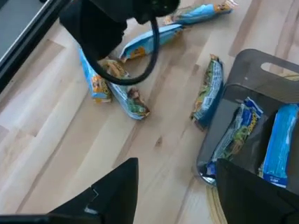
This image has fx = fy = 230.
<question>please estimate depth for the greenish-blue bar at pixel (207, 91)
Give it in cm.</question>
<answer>~36.2cm</answer>
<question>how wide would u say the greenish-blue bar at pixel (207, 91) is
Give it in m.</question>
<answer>~0.034m</answer>
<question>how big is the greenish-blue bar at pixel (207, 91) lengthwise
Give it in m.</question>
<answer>~0.115m</answer>
